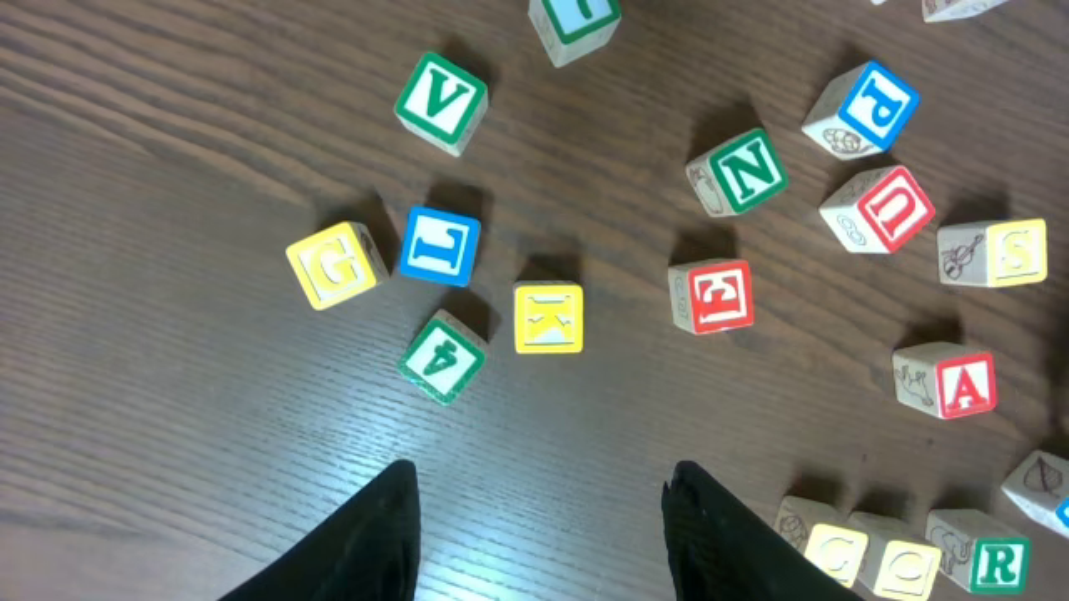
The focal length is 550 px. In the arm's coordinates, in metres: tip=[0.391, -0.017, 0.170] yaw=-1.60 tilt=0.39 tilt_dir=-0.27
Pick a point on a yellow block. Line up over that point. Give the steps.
Yellow block: pixel (547, 301)
Spot straight below the gripper: (501, 341)
Error right in the picture ~ 0.019 m
Error up in the picture ~ 0.023 m
Picture right, in the arm's axes = (cos(yaw), sin(yaw)) = (cos(-1.60), sin(-1.60)) = (-0.029, -1.000)
Picture up, in the arm's axes = (-sin(yaw), cos(yaw)) = (1.000, -0.029)
Move = error right * picture right + error up * picture up = 0.019 * (-0.029, -1.000) + 0.023 * (1.000, -0.029) = (0.022, -0.020) m
Target = tip + move = (0.391, -0.017) + (0.022, -0.020) = (0.413, -0.037) m
Distance to move = sqrt(0.022**2 + (-0.020)**2) = 0.030 m
Lined up before the move (within 0.02 m)? 0.030 >= 0.02, so no
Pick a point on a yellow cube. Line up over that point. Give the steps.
Yellow cube: pixel (336, 261)
Spot straight below the gripper: (501, 341)
Error right in the picture ~ -0.072 m
Error up in the picture ~ 0.040 m
Picture right, in the arm's axes = (cos(yaw), sin(yaw)) = (cos(-1.60), sin(-1.60)) = (-0.029, -1.000)
Picture up, in the arm's axes = (-sin(yaw), cos(yaw)) = (1.000, -0.029)
Move = error right * picture right + error up * picture up = -0.072 * (-0.029, -1.000) + 0.040 * (1.000, -0.029) = (0.042, 0.071) m
Target = tip + move = (0.391, -0.017) + (0.042, 0.071) = (0.433, 0.054) m
Distance to move = sqrt(0.042**2 + 0.071**2) = 0.082 m
Lined up before the move (within 0.02 m)? 0.082 >= 0.02, so no
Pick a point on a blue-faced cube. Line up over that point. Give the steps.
Blue-faced cube: pixel (443, 232)
Spot straight below the gripper: (501, 341)
Error right in the picture ~ -0.027 m
Error up in the picture ~ 0.052 m
Picture right, in the arm's axes = (cos(yaw), sin(yaw)) = (cos(-1.60), sin(-1.60)) = (-0.029, -1.000)
Picture up, in the arm's axes = (-sin(yaw), cos(yaw)) = (1.000, -0.029)
Move = error right * picture right + error up * picture up = -0.027 * (-0.029, -1.000) + 0.052 * (1.000, -0.029) = (0.053, 0.025) m
Target = tip + move = (0.391, -0.017) + (0.053, 0.025) = (0.444, 0.008) m
Distance to move = sqrt(0.053**2 + 0.025**2) = 0.059 m
Lined up before the move (within 0.02 m)? 0.059 >= 0.02, so no
